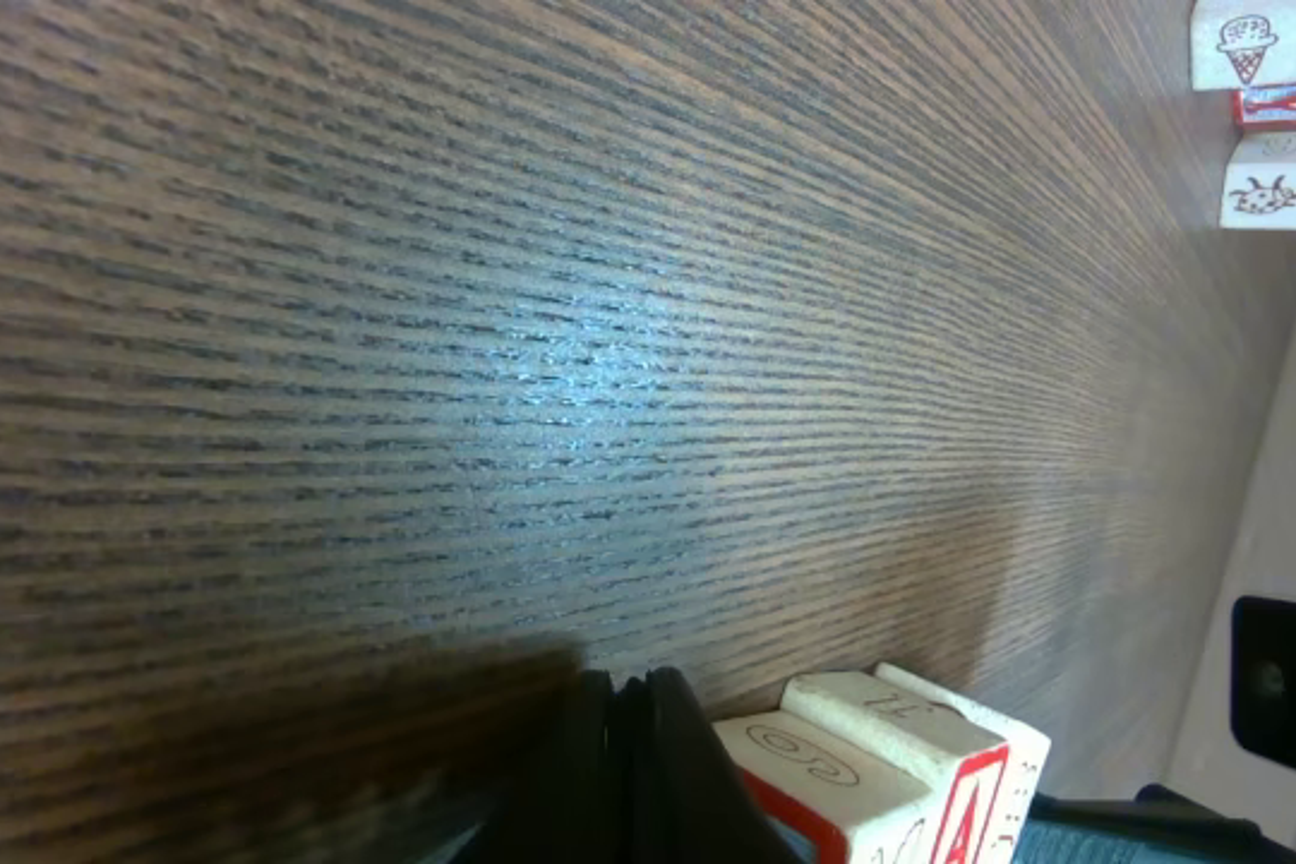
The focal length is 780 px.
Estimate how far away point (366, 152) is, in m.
0.06
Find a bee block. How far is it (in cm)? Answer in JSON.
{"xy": [1282, 159], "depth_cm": 30.4}
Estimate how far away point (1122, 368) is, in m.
0.26
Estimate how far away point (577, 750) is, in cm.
7.1
